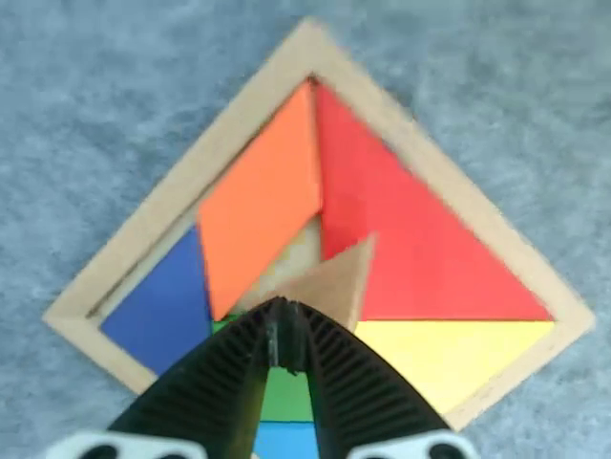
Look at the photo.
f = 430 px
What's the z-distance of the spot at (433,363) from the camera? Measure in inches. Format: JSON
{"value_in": 5.3}
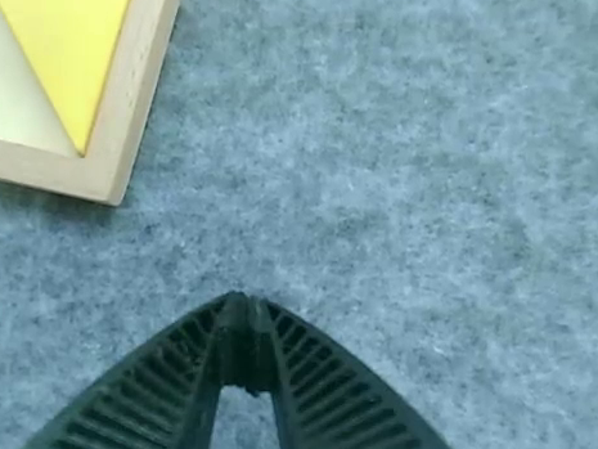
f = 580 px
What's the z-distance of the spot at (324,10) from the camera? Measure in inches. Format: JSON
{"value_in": 5.8}
